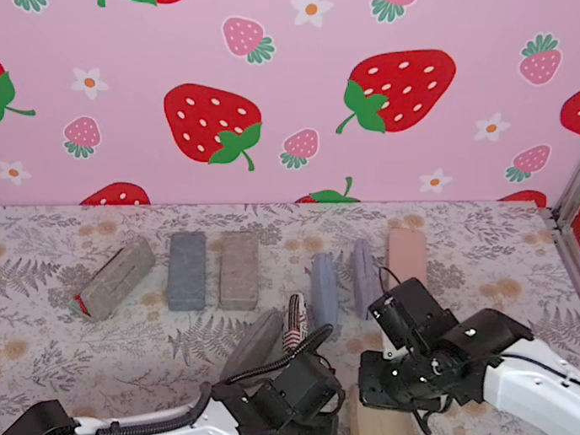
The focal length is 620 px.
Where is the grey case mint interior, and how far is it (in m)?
(238, 273), 1.105 m
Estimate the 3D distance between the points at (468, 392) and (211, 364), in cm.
50.5
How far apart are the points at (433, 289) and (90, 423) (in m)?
0.78
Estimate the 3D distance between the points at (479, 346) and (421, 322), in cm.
7.6
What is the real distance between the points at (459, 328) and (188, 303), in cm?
55.5
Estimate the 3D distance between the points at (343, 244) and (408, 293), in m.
0.53
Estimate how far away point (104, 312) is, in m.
1.05
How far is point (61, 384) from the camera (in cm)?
100.0
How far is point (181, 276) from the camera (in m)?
1.10
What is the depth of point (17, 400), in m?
0.98
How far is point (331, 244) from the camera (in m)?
1.19
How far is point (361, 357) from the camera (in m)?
0.77
